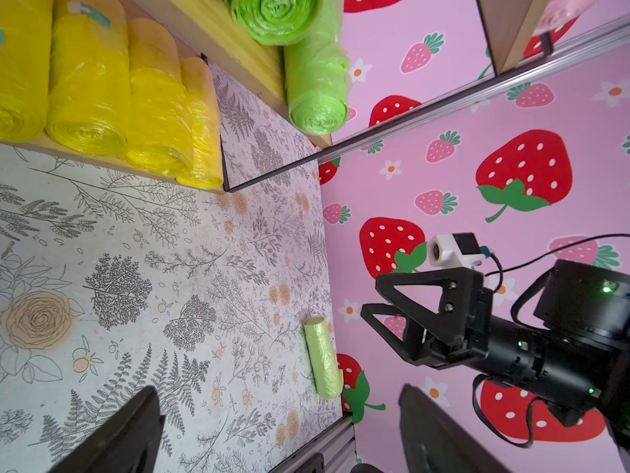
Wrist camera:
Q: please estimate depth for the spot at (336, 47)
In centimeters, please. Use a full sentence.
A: From where the picture was taken, the spot at (336, 47) is about 20.1 cm away.
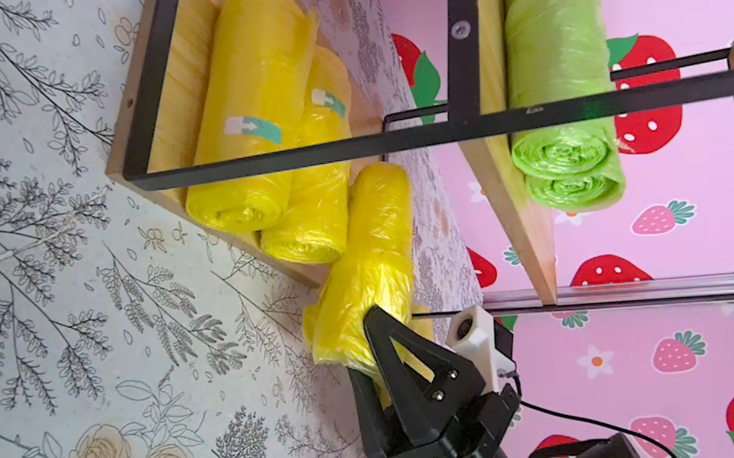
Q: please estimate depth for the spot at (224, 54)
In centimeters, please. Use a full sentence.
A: From where the picture was taken, the spot at (224, 54) is about 29.3 cm away.
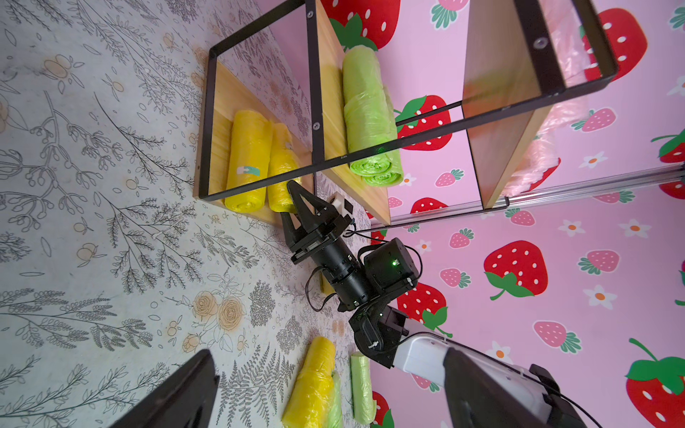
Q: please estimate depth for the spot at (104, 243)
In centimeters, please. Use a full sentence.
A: From where the picture was taken, the spot at (104, 243) is about 20.3 cm away.
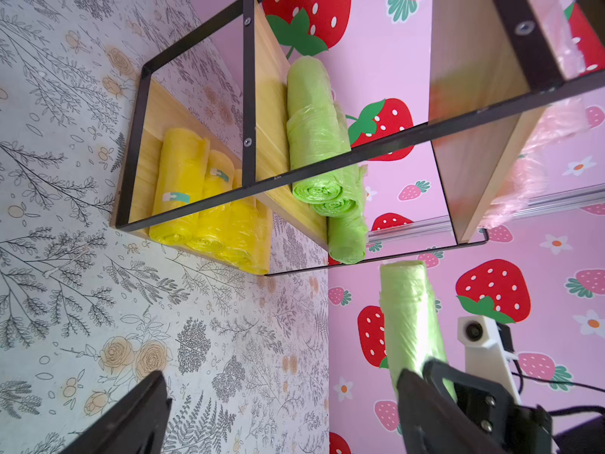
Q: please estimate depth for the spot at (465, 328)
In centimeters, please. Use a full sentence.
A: From where the picture was taken, the spot at (465, 328) is about 30.8 cm away.
